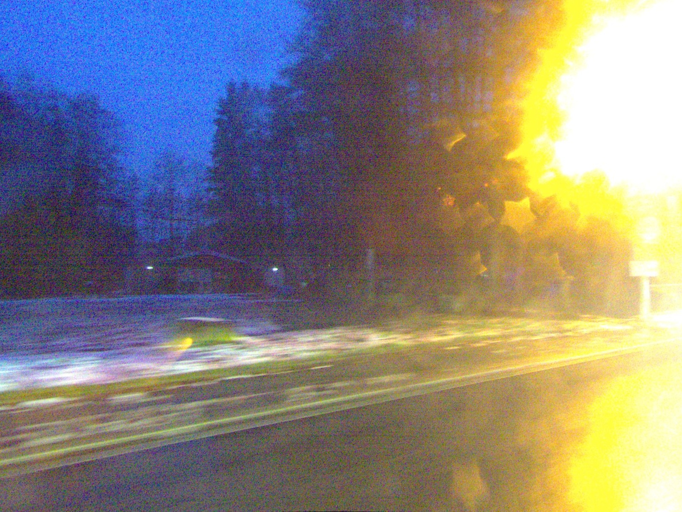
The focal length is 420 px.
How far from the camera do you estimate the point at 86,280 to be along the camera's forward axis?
92.2 ft

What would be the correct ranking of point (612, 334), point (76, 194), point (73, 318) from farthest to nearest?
point (76, 194) > point (73, 318) > point (612, 334)

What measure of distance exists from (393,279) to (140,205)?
32.2 m

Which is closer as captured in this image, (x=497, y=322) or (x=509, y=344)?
(x=509, y=344)

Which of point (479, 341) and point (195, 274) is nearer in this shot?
point (479, 341)

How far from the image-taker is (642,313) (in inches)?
480

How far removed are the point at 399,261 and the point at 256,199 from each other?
21.6 meters

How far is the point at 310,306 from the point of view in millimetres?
15999

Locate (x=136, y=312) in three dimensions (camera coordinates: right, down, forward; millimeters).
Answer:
(-7003, 1861, 14310)

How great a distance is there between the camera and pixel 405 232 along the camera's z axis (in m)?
29.5

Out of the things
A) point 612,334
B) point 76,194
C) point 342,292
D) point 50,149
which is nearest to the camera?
point 612,334

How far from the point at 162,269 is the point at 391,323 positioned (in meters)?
30.6

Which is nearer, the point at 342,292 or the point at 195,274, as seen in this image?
the point at 342,292

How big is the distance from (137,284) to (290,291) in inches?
509

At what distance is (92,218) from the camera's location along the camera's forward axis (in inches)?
1701

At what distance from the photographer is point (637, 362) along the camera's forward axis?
477 inches

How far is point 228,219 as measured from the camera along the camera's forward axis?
44619 millimetres

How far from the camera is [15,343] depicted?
8.60 meters

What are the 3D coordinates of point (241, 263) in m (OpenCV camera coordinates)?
(-9.55, 0.70, 40.07)

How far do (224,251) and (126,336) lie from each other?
30.6m

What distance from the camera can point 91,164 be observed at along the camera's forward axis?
125 feet

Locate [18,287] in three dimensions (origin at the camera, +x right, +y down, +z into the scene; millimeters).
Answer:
(-25985, 2475, 33738)

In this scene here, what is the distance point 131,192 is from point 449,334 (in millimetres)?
48896
